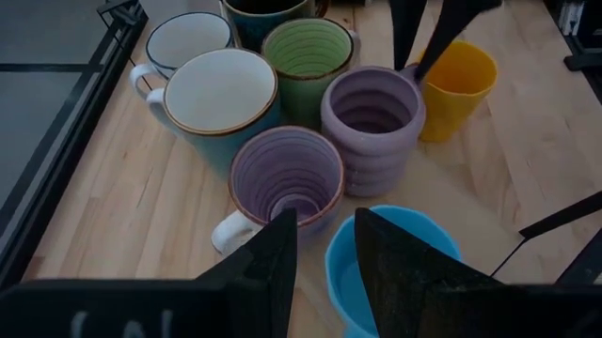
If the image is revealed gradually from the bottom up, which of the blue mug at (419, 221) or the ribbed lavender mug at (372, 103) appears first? The blue mug.
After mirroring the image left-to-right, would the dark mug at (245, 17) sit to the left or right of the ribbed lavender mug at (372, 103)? Right.
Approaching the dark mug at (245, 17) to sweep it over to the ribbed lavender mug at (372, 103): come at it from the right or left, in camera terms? Left.
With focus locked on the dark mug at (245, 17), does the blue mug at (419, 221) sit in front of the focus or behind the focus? In front of the focus.
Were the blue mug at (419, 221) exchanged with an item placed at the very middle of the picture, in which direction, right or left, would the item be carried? Right.
